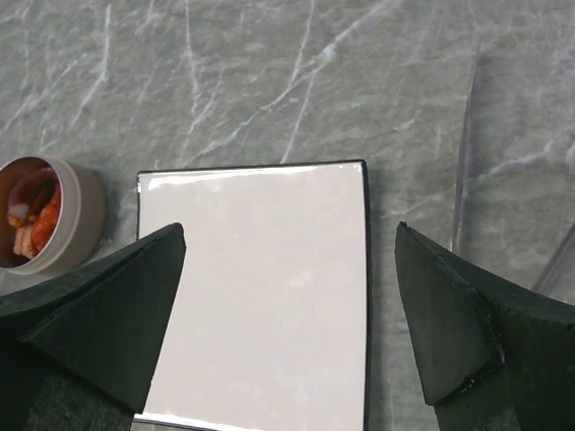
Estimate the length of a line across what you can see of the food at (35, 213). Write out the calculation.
Real span ≈ 4.8 cm
Edges: (7, 213), (58, 213)
Apparent span = 58 − 7 = 51 px
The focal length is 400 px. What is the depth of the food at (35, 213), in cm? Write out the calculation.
Distance = focal length × real span / apparent span = 400 × 4.8 / 51 = 37.6 cm
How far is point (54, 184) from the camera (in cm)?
38.3
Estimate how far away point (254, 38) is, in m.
0.400
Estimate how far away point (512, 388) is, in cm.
6.7
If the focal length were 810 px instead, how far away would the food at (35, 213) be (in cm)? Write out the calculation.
Distance = focal length × real span / apparent span = 810 × 4.8 / 51 = 76.2 cm
